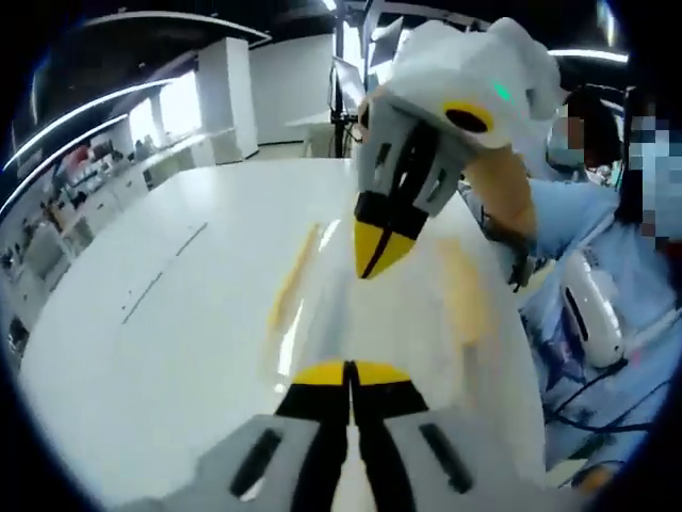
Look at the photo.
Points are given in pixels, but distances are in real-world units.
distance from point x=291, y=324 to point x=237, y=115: 4122 millimetres
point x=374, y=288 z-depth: 276 millimetres
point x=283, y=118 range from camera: 3790 millimetres
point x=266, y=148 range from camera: 4051 millimetres
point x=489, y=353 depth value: 192 millimetres
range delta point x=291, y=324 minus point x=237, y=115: -2750 millimetres
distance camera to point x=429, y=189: 142 millimetres
